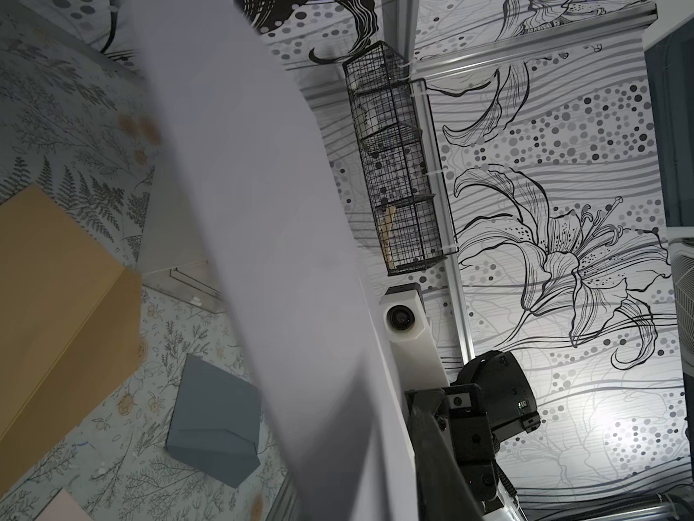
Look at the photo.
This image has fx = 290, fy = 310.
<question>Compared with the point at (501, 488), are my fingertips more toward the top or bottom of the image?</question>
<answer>top</answer>
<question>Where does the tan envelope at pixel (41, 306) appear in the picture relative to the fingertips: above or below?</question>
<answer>above</answer>
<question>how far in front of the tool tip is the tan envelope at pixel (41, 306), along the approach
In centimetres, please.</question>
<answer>about 16.2 centimetres</answer>
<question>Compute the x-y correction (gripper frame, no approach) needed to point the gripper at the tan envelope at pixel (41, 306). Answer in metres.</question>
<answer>left 0.319 metres, down 0.068 metres</answer>
